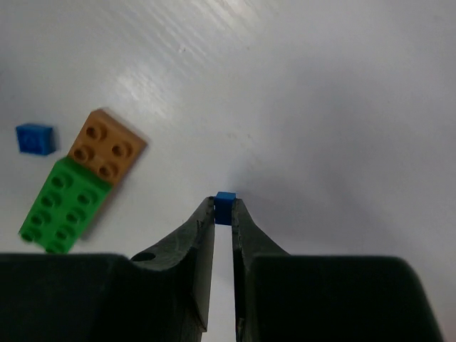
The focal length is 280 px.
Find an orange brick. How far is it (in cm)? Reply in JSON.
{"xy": [107, 147], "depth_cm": 14.8}
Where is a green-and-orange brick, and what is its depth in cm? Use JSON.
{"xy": [72, 195], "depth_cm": 15.1}
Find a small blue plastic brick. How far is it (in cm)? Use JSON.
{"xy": [35, 138], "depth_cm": 15.2}
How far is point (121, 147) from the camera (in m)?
0.148
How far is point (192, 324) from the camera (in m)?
0.069
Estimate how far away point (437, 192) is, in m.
0.153
